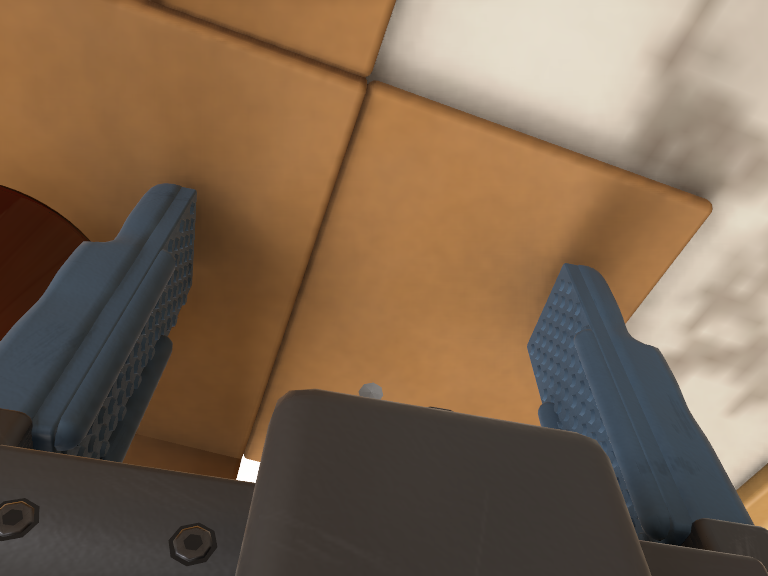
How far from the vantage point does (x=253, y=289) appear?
0.170 meters

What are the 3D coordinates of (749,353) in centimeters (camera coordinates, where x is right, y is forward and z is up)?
(10.9, 18.8, -2.0)

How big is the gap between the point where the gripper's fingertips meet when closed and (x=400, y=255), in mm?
10

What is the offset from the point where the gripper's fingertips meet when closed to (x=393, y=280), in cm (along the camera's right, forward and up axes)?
(0.5, 1.1, -0.2)

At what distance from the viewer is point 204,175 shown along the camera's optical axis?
0.491ft

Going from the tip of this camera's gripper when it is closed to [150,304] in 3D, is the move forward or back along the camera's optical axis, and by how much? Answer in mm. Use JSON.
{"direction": "back", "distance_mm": 46}

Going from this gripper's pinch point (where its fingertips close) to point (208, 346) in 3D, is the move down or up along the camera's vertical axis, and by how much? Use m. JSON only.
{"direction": "down", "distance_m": 0.021}

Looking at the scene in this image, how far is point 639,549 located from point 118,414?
0.308ft

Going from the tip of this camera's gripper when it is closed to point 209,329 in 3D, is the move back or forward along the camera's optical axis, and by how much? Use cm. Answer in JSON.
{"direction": "forward", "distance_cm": 2.1}

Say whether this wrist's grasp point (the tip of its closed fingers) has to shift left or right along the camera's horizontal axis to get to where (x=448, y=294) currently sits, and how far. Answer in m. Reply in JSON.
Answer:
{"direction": "right", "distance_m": 0.020}

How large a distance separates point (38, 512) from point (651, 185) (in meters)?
0.140

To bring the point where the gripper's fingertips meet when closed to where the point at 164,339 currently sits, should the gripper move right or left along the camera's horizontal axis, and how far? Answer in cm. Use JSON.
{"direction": "left", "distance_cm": 4.5}

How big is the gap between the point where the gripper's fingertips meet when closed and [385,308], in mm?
20

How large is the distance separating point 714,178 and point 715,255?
0.078 feet

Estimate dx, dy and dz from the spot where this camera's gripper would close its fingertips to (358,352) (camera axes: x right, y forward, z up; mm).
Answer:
(-5, 27, -23)

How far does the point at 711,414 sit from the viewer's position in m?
0.204

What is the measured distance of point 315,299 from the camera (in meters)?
0.174

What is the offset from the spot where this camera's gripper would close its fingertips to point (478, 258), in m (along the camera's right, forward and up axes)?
(0.027, 0.006, 0.004)

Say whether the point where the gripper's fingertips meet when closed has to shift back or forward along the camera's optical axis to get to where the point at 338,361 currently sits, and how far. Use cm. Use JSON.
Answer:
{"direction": "forward", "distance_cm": 3.0}

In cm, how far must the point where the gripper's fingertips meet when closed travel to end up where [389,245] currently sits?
0.9
